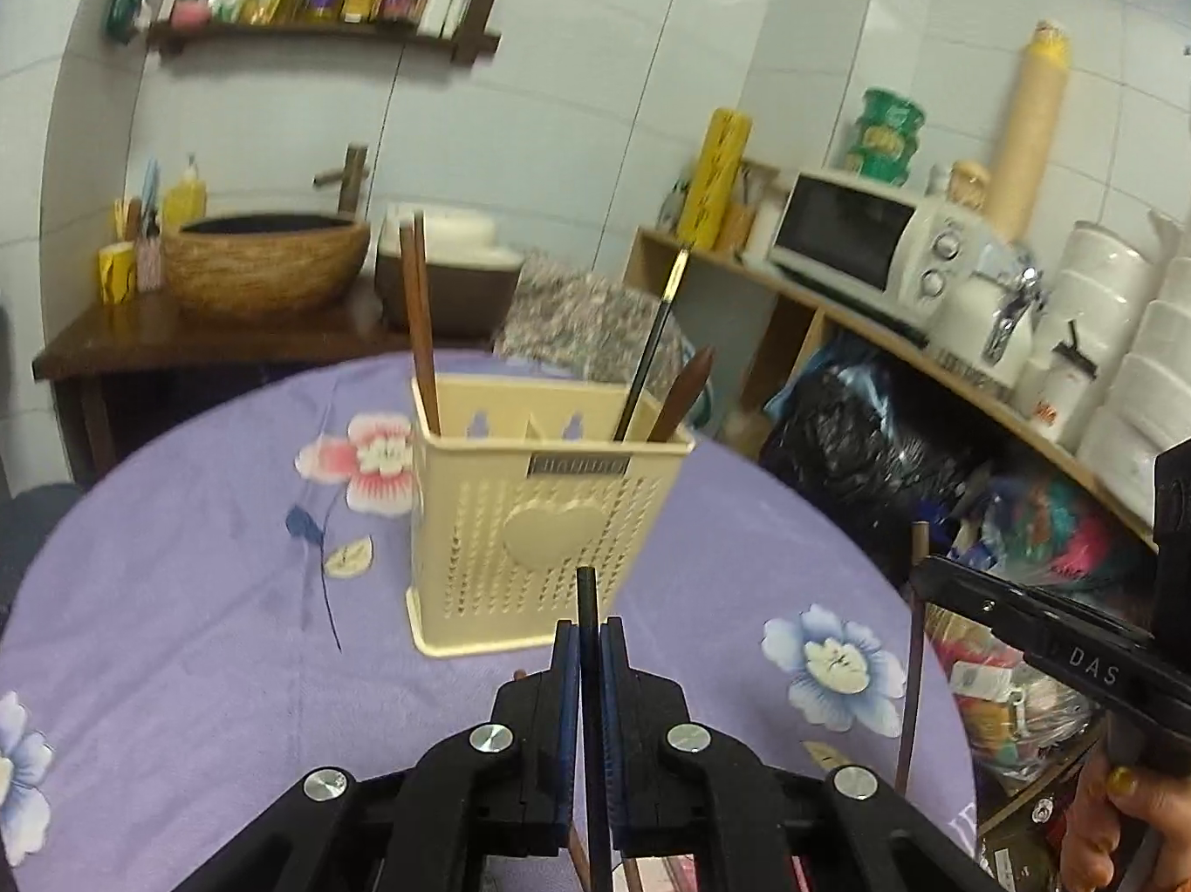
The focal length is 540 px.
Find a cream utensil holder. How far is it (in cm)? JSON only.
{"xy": [542, 526], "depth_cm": 27.0}
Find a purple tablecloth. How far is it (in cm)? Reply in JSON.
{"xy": [177, 656], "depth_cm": 23.8}
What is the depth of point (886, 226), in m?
0.767
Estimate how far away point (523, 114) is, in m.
0.974
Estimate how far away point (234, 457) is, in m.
0.398
